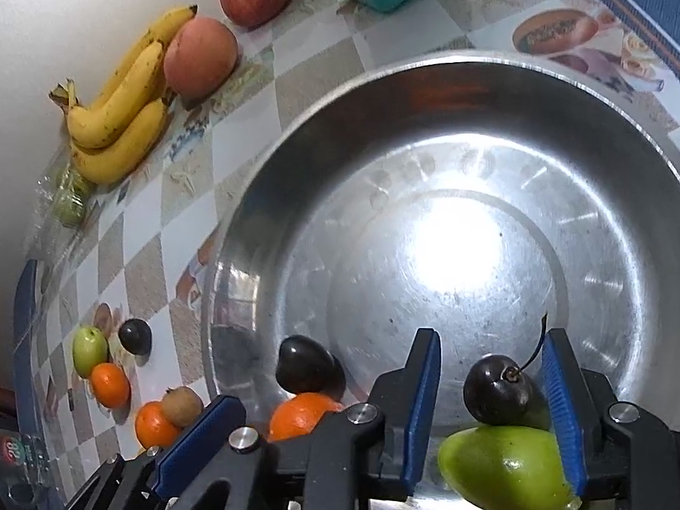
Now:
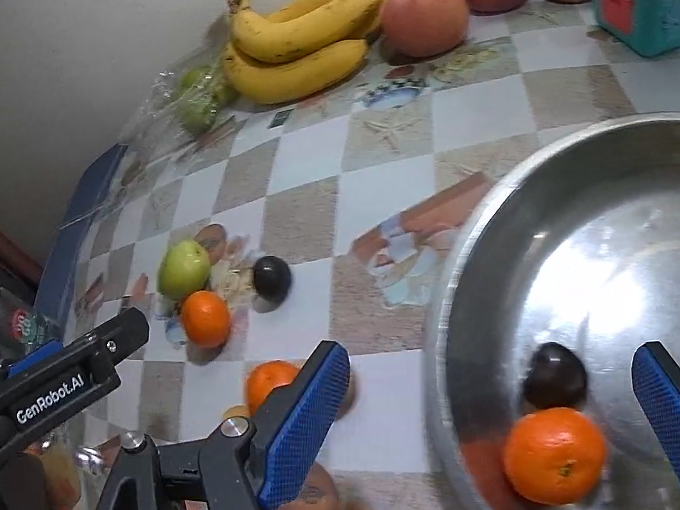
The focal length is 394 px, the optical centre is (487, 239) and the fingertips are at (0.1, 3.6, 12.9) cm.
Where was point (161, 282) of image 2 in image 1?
[76, 369]
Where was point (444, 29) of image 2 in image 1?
[209, 65]
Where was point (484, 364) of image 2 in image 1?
[256, 366]
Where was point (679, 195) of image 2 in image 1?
[412, 148]
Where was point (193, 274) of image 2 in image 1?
[91, 353]
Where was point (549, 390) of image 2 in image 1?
[294, 380]
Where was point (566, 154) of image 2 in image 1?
[276, 157]
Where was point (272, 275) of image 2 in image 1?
[135, 334]
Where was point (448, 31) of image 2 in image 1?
[213, 65]
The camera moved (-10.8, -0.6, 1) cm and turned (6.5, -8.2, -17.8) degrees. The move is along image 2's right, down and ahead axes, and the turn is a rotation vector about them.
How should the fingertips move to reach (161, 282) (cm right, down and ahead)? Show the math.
Same point in image 1: (76, 369)
Lens distortion: too large to triangulate
Depth by eye ≈ 21.5 cm
Right of the camera ≈ -24.1 cm
Down from the camera ≈ 3.2 cm
From the fingertips = (right, down, depth) − fingertips = (-24.1, 3.2, 21.5) − (0.1, 3.6, 12.9) = (-24.2, -0.4, 8.6) cm
Between the fingers? no
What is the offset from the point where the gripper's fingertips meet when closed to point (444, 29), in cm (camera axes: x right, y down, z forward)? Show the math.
Same point in image 1: (209, 65)
Lens distortion: too large to triangulate
Depth by eye ≈ 28.0 cm
Right of the camera ≈ -3.4 cm
Down from the camera ≈ -16.7 cm
From the fingertips = (right, down, depth) − fingertips = (-3.4, -16.7, 28.0) − (0.1, 3.6, 12.9) = (-3.5, -20.3, 15.1) cm
Between the fingers? no
